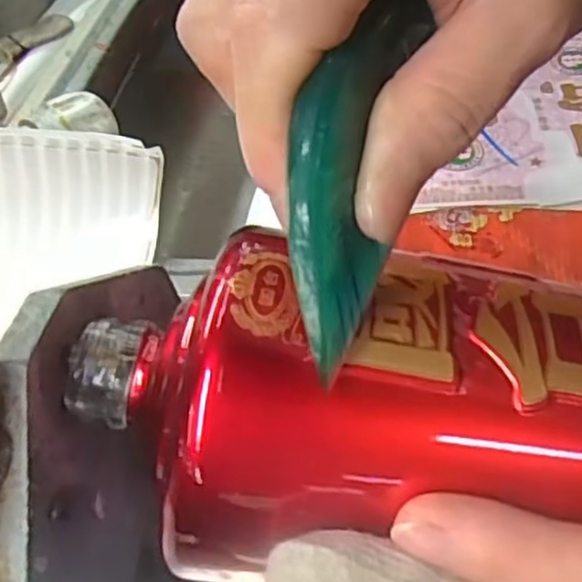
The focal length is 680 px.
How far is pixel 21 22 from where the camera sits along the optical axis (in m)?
0.531

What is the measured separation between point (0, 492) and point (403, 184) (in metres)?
0.119

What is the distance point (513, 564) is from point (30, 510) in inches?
4.32

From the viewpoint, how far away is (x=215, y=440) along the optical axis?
171 millimetres

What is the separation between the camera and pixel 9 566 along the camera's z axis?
0.184m

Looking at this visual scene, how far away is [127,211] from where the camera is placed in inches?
13.55

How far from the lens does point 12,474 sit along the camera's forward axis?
18.1 centimetres

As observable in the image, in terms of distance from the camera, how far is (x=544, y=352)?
160 millimetres

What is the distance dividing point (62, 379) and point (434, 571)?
3.95 inches

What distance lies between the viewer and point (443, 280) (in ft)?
0.559

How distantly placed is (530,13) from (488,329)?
0.073m

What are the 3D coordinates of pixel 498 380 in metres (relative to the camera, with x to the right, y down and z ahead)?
(0.047, 0.019, 0.156)

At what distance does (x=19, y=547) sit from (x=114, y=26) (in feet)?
1.379

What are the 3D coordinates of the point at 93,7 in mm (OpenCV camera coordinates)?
(-152, -220, 517)

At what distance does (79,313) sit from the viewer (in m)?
0.193

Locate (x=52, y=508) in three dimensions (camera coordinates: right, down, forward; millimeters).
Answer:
(-56, 49, 191)

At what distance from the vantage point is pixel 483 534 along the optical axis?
146 millimetres
